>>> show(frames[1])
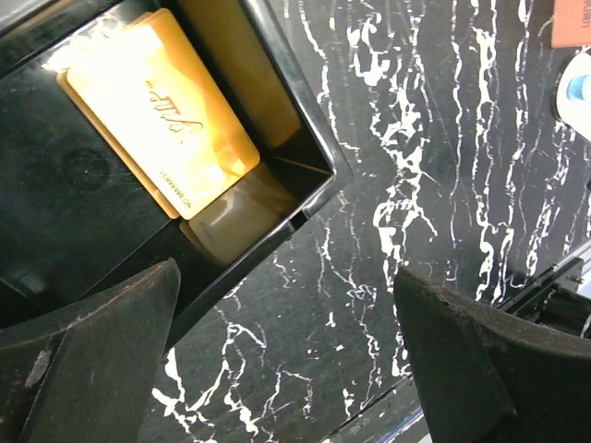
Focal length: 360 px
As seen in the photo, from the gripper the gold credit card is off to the left.
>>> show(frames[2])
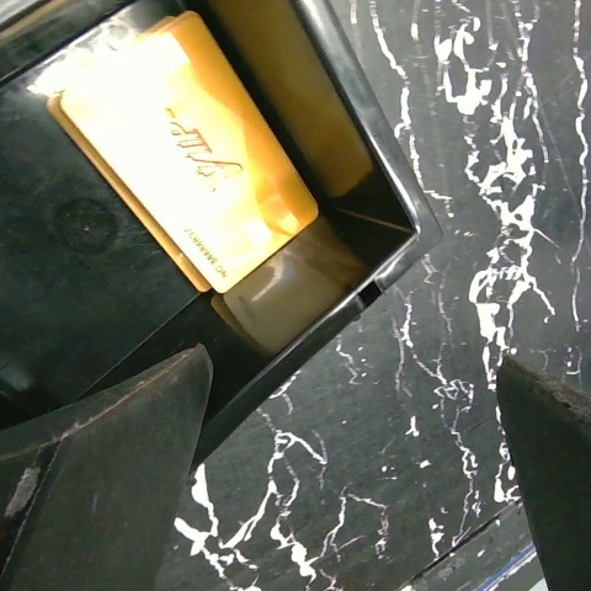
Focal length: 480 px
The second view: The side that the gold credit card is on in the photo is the left.
